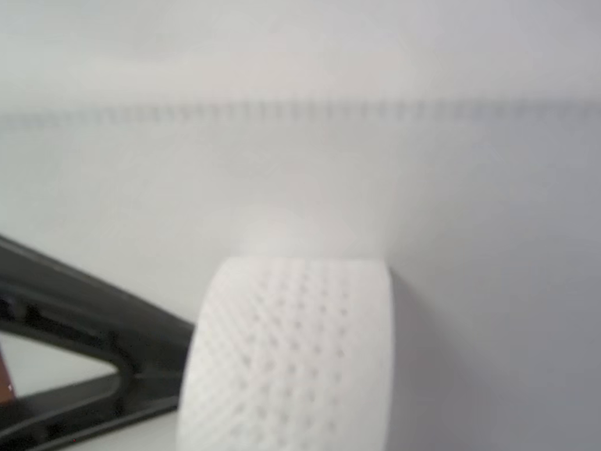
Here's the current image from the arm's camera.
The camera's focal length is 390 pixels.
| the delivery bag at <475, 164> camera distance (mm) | 65 |
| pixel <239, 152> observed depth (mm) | 68 |
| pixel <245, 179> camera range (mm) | 69 |
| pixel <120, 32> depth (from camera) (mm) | 65 |
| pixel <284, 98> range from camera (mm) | 65 |
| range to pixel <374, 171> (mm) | 67 |
